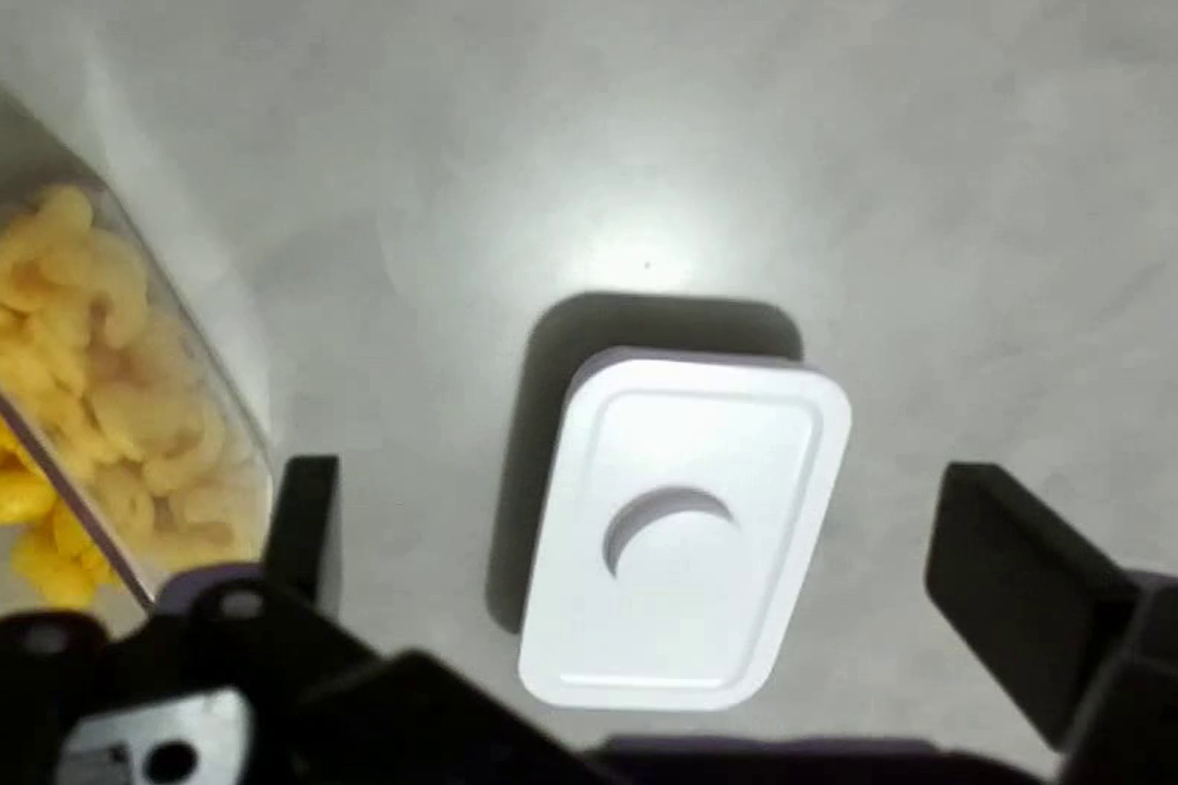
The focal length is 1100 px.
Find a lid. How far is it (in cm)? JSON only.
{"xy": [703, 437], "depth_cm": 39.6}
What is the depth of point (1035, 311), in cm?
42.0
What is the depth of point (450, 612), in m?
0.466
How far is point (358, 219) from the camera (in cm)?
38.1
